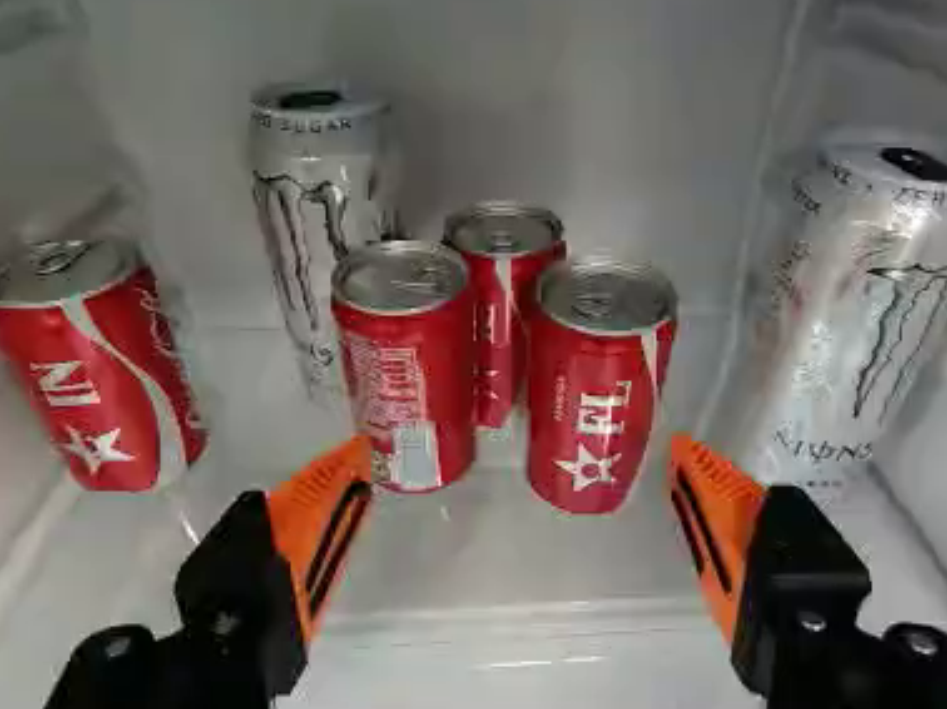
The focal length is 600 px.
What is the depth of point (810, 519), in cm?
12.6
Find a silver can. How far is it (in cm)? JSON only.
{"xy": [873, 321], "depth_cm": 20.5}
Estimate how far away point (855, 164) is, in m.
0.197
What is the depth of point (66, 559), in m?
0.265
